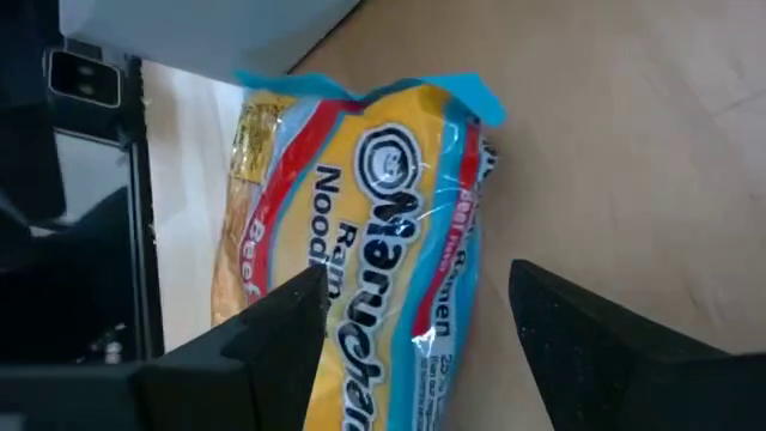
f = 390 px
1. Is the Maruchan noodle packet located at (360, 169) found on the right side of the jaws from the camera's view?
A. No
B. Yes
A. No
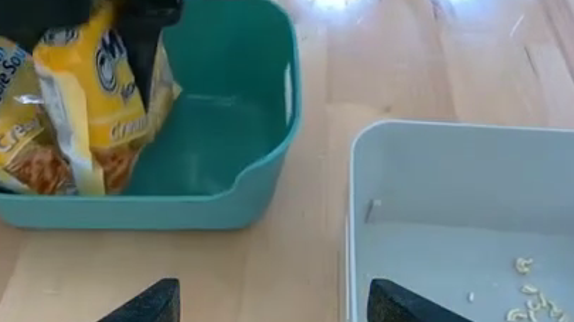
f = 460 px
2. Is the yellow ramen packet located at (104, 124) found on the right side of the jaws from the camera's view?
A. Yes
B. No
B. No
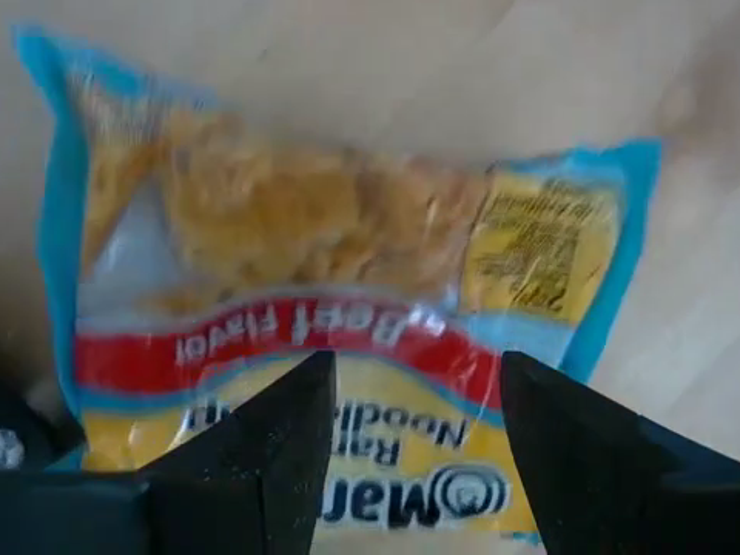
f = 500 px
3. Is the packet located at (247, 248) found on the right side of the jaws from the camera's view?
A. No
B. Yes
A. No
